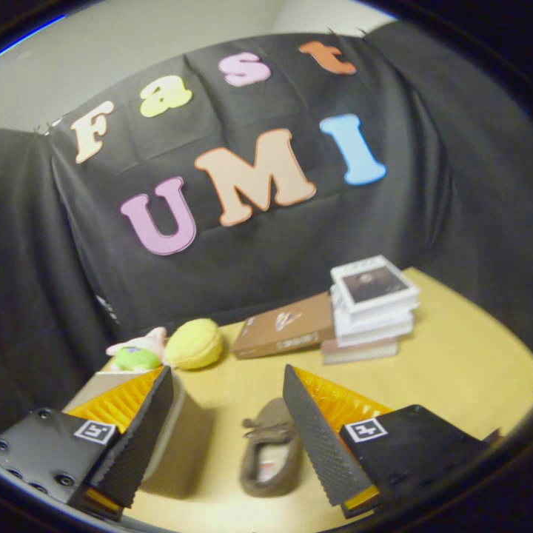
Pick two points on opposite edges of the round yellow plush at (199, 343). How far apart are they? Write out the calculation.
Real span ~ 15.2 cm
Edges: (166, 343), (222, 343)
Apparent span = 222 - 166 = 56 px
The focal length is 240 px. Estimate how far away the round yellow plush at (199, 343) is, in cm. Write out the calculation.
Distance = focal length * real span / apparent span = 240 * 15.2 / 56 = 65.1 cm
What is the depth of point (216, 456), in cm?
31.9
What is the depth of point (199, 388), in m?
0.541
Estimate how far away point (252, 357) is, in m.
0.611
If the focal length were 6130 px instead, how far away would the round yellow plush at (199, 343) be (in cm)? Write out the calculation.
Distance = focal length * real span / apparent span = 6130 * 15.2 / 56 = 1663.9 cm
